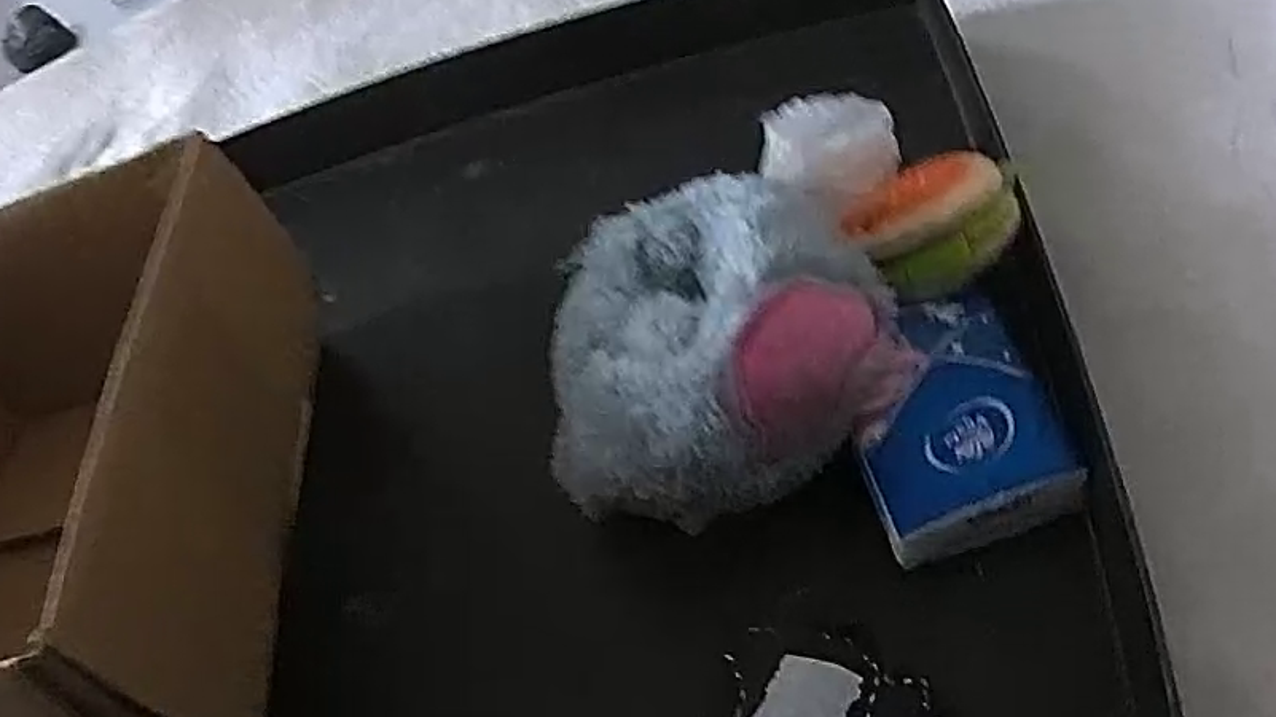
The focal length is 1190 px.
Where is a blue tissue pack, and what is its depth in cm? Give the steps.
Pixel: (974, 453)
Edges: (861, 457), (1047, 391)
Apparent span = √((1047 − 861)² + (457 − 391)²) = 197 px
Actual span ≈ 5.0 cm
Distance = focal length × actual span / apparent span = 1190 × 5.0 / 197 = 30.2 cm
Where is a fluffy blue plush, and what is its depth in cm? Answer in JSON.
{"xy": [703, 357], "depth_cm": 26.5}
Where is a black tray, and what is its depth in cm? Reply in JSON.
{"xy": [464, 596], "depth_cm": 32.4}
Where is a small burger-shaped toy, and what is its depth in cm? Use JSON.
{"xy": [934, 222], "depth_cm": 29.4}
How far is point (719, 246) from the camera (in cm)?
28.5
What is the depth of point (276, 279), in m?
0.36
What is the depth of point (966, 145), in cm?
36.4
